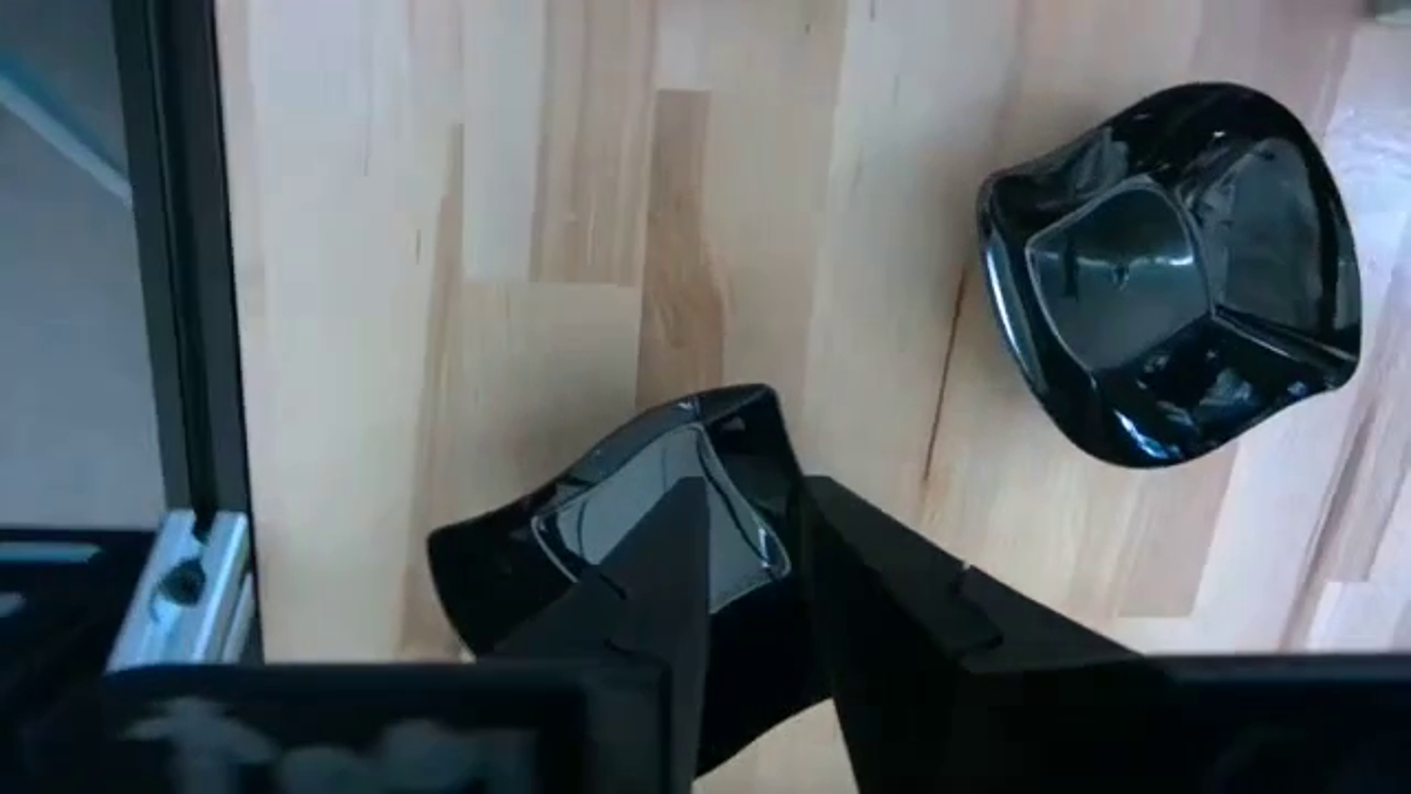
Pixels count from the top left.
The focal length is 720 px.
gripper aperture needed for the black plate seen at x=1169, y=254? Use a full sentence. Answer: The estimated width of the black plate seen at x=1169, y=254 is 8.5 cm.
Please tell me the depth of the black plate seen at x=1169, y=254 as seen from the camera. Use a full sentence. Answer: The depth of the black plate seen at x=1169, y=254 is 17.2 cm.
